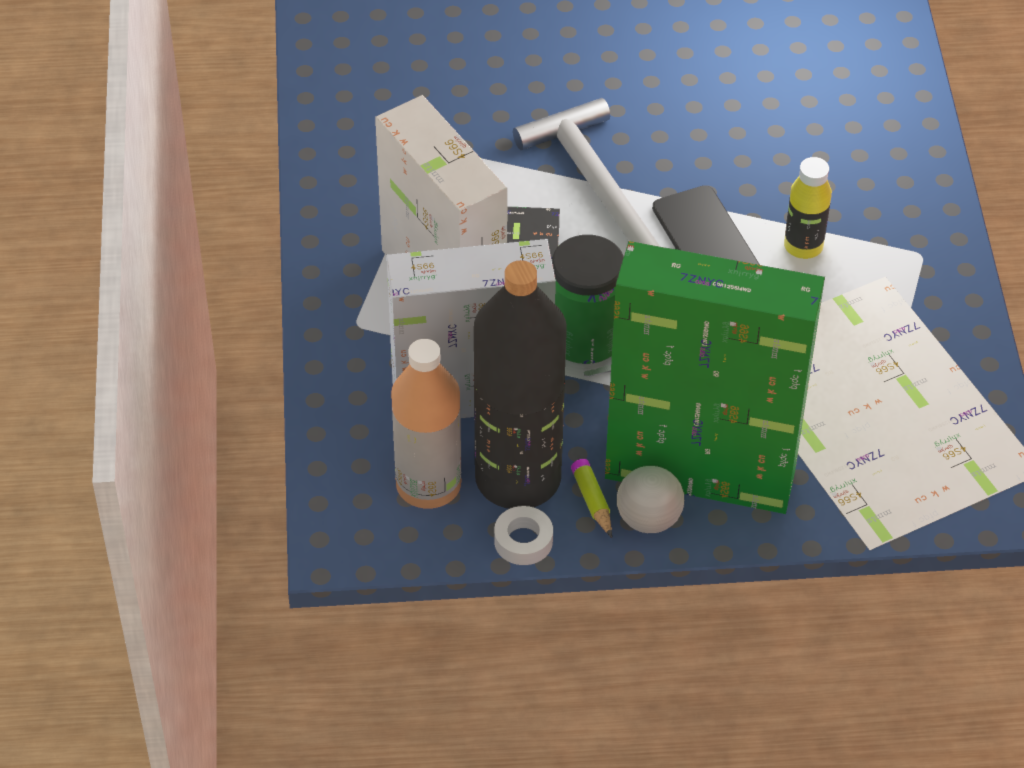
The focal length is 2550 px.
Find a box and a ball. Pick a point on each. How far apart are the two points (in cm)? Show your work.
Box: pixel (434, 185), depth ≈ 256.3 cm
Ball: pixel (650, 499), depth ≈ 249.7 cm
Gap across the image ≈ 37.8 cm
Depth gap = 256.3 − 249.7 = 6.6 cm
Total distance = √(gap across the image² + depth gap²) = √(37.8² + 6.6²) = 38.4 cm
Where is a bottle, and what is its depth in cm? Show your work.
Pixel: (426, 429)
Edge pixels: (393, 424), (459, 423)
Span in pixels = √((459 − 393)² + (424 − 423)²) = 66 px
True span ≈ 6.4 cm
Distance = focal length × true span / span in pixels = 2550 × 6.4 / 66 = 247.3 cm
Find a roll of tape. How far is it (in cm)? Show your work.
Pixel: (523, 549)
Edge pixels: (494, 535), (552, 535)
Span in pixels = 552 − 494 = 58 px
True span ≈ 5.7 cm
Distance = focal length × true span / span in pixels = 2550 × 5.7 / 58 = 250.6 cm
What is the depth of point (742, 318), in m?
2.347
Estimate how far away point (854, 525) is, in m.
2.552
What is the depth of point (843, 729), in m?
3.443
